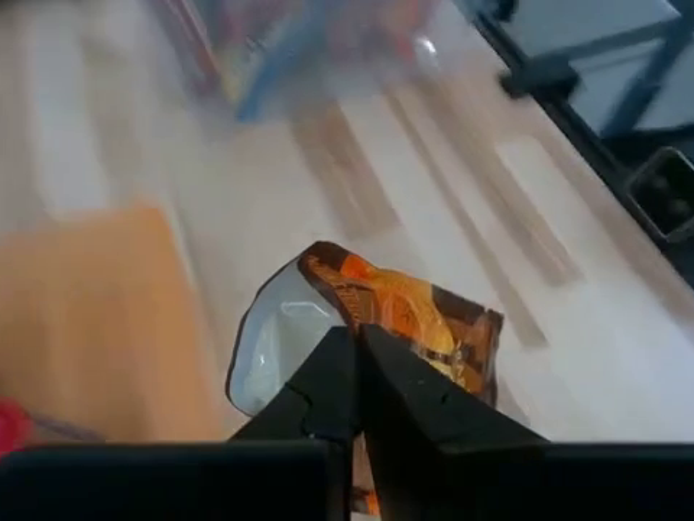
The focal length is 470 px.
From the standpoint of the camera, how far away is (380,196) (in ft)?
1.042

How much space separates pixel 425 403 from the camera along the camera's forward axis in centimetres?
6.9

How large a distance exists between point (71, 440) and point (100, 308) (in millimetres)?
75

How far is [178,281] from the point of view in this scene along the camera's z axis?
0.281 meters

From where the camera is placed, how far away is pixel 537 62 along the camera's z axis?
1.243ft

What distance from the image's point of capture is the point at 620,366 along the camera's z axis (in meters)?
0.267

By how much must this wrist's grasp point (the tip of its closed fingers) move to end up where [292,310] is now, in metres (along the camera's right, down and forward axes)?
(-0.017, -0.008, 0.007)

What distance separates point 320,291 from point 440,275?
0.609ft

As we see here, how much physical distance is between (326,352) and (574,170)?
0.995 feet

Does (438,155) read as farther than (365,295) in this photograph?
Yes

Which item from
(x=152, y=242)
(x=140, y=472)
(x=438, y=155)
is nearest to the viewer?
(x=140, y=472)

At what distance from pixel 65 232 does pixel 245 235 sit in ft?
0.390

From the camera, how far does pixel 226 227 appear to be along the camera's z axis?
0.302 metres

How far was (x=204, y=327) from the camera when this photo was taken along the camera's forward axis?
0.268 meters

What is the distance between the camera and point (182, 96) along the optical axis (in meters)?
0.357

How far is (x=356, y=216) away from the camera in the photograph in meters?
0.309

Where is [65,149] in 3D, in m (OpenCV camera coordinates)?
(-0.206, -0.081, 0.329)

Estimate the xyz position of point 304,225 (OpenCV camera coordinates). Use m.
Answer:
(-0.028, -0.023, 0.305)

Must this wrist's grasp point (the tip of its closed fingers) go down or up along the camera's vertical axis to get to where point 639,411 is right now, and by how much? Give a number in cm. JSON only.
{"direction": "down", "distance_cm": 6.0}

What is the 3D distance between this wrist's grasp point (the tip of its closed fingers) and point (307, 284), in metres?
0.021

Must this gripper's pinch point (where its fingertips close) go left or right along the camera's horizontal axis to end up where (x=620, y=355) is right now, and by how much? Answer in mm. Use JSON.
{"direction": "right", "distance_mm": 150}

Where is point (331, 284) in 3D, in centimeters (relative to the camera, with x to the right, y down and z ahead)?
(-0.4, 0.6, 11.7)

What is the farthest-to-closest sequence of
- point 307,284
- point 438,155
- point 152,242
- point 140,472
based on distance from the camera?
point 438,155 > point 152,242 > point 307,284 > point 140,472

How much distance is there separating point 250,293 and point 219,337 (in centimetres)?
3.3

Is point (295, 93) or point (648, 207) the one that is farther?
point (295, 93)

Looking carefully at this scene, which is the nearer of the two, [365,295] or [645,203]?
[365,295]

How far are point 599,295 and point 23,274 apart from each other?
35.3 cm
